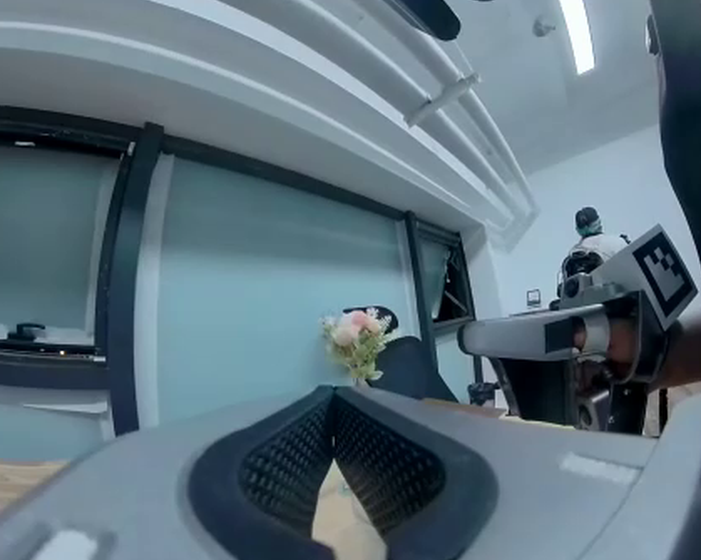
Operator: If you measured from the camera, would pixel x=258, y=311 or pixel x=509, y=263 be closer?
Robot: Pixel x=258, y=311
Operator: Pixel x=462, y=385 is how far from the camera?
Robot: 2.18 m
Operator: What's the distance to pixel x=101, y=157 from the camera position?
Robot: 0.61 m
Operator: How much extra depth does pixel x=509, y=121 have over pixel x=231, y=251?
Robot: 1.67 m
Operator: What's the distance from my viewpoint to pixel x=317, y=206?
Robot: 1.35 m
